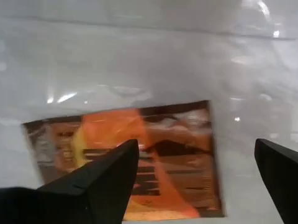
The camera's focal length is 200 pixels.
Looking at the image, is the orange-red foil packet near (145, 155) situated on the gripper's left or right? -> left
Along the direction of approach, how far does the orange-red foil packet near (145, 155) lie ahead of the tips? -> 0.9 inches
